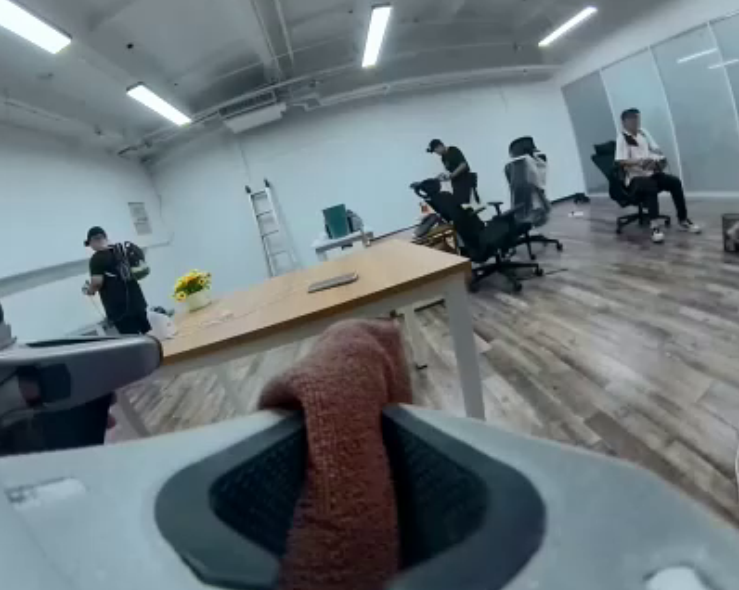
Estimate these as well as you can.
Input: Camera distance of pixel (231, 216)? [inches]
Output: 165.6 in.
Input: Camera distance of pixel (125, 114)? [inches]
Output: 99.9 in.
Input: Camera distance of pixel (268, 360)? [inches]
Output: 87.2 in.
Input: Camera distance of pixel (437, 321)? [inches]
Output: 81.8 in.
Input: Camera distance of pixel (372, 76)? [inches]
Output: 143.7 in.
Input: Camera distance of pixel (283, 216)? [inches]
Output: 169.9 in.
